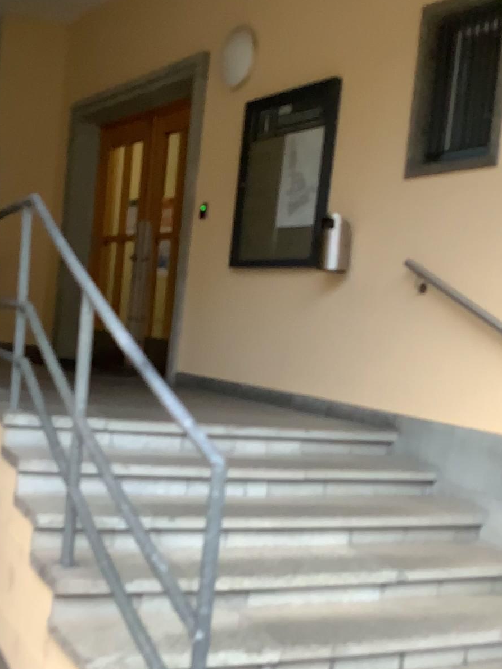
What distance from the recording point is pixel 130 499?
3521 mm

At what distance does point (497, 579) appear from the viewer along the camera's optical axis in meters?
3.77

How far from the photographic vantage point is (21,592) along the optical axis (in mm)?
3116

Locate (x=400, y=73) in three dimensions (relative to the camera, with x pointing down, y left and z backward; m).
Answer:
(-1.41, -0.81, -4.91)

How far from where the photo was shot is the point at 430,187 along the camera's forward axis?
4.66 m

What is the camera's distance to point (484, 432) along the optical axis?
4221 millimetres

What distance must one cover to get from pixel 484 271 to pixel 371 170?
104 centimetres

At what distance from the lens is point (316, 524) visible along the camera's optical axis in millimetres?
3750

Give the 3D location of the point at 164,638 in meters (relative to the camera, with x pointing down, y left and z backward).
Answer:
(1.00, 0.28, -2.89)

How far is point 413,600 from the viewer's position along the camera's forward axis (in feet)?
11.4

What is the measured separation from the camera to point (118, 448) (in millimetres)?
3936

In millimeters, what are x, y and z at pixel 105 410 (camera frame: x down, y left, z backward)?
(414, 786, -4801)

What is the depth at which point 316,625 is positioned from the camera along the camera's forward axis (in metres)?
3.15
